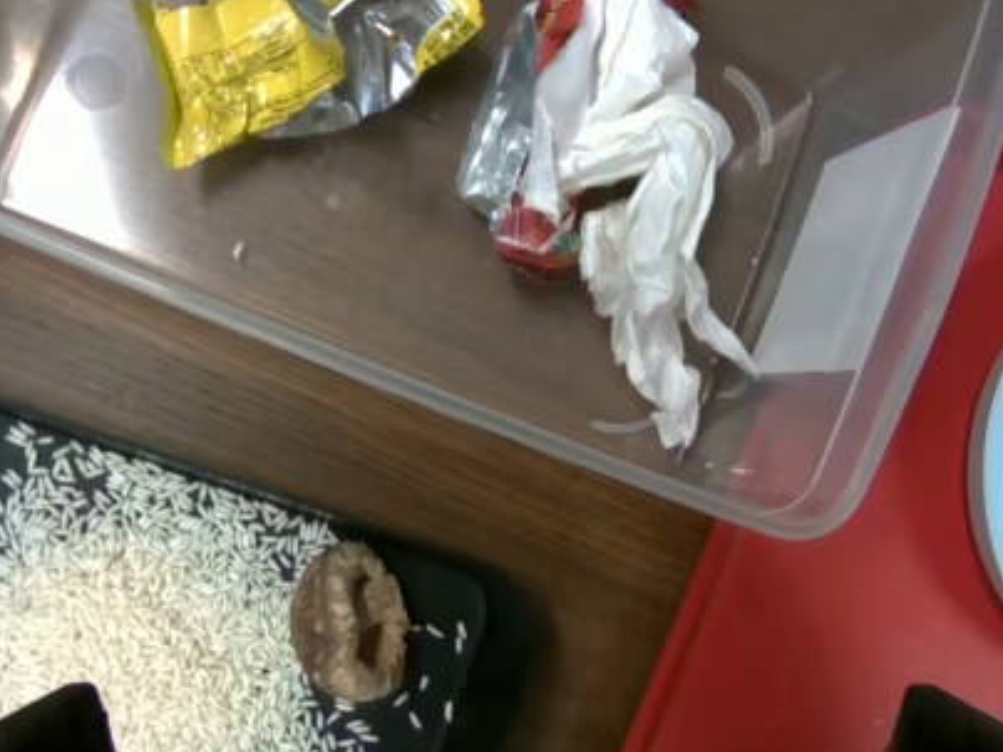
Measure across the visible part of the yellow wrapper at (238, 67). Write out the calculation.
Real size ≈ 5.6 cm
Opposite edges: (165, 82), (340, 47)
Size in the image = √((340 − 165)² + (82 − 47)²) = 178 px
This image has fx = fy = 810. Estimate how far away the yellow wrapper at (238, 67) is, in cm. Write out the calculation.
Depth = focal length × real size / size in the image = 810 × 5.6 / 178 = 25.5 cm
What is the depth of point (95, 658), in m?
0.265
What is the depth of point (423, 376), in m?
0.286
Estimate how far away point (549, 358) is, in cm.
29.3
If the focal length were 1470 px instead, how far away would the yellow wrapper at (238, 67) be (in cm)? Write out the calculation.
Depth = focal length × real size / size in the image = 1470 × 5.6 / 178 = 46.2 cm
